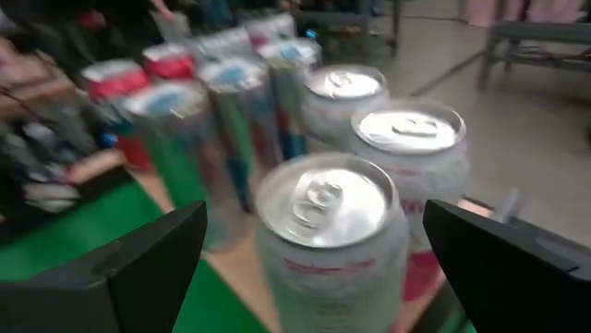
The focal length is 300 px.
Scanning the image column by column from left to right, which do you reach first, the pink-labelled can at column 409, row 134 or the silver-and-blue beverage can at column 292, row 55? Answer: The silver-and-blue beverage can.
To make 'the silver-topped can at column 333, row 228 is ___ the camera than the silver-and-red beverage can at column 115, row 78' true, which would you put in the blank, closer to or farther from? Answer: Closer to.
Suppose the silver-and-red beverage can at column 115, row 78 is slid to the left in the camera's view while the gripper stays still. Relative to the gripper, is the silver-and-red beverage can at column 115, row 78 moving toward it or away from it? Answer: Away from it.
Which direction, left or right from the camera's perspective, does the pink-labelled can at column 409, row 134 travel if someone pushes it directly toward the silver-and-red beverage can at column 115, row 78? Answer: Left.
